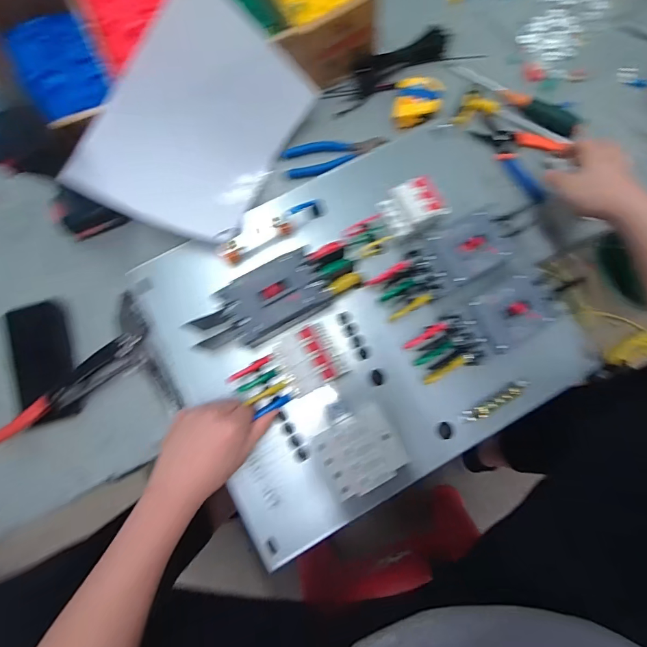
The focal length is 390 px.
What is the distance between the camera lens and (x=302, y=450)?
1.639 ft

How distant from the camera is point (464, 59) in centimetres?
61.1

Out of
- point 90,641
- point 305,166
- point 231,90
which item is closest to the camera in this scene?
point 90,641

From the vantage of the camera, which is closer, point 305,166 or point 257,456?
point 257,456

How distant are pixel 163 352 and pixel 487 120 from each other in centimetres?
60.0

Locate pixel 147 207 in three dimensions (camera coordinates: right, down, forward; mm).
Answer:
(-238, -157, 526)

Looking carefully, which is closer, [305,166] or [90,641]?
[90,641]

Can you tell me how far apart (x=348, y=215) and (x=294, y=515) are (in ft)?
1.421

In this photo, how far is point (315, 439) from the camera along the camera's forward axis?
0.499m

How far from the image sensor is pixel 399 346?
513 millimetres

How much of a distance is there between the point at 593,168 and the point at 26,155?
67.1 cm

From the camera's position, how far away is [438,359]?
0.504 metres

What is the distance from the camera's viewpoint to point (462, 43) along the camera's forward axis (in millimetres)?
613

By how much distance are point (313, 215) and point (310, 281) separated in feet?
0.415

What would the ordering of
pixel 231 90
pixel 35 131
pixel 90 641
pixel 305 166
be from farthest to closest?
1. pixel 305 166
2. pixel 231 90
3. pixel 35 131
4. pixel 90 641

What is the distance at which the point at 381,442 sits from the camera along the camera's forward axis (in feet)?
1.466

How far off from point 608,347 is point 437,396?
2.393 feet

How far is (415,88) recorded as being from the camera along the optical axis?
0.571 meters

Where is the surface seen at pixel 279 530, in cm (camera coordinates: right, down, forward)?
(-5.3, 25.4, 48.8)

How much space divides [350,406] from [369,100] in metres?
0.474

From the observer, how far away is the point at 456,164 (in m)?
0.568

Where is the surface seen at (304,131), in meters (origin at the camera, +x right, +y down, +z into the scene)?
(-0.030, -0.309, 0.614)

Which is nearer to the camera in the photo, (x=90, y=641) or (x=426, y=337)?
(x=90, y=641)
